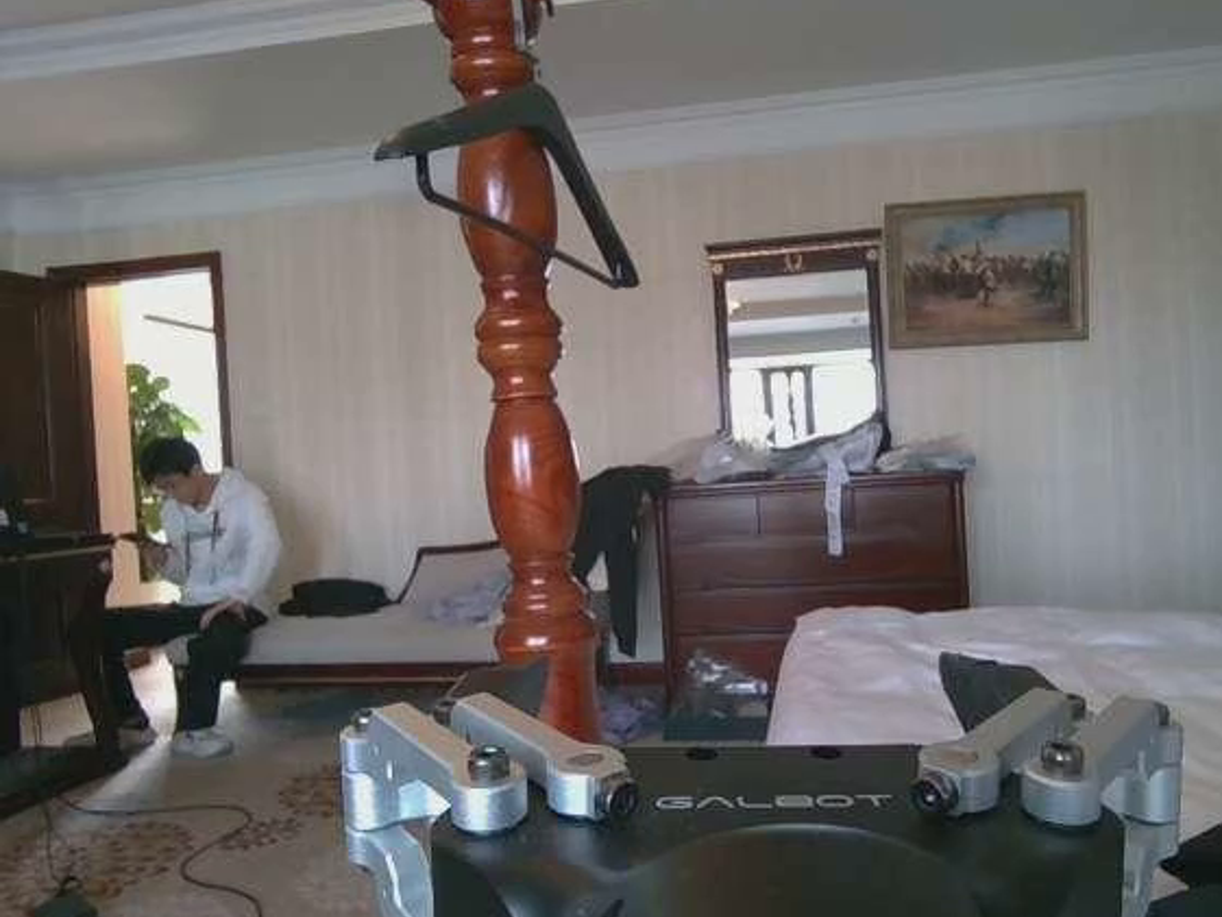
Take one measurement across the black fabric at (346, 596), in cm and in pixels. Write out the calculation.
Real size ≈ 40.1 cm
Edge pixels: (292, 596), (386, 596)
Apparent size = 386 - 292 = 94 px
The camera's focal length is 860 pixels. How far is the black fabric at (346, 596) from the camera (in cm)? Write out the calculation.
Depth = focal length × real size / apparent size = 860 × 40.1 / 94 = 366.9 cm
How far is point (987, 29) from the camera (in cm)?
319.2
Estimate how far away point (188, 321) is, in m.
4.23
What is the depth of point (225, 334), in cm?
412.7
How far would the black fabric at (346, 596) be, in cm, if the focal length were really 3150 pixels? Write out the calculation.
Depth = focal length × real size / apparent size = 3150 × 40.1 / 94 = 1343.8 cm
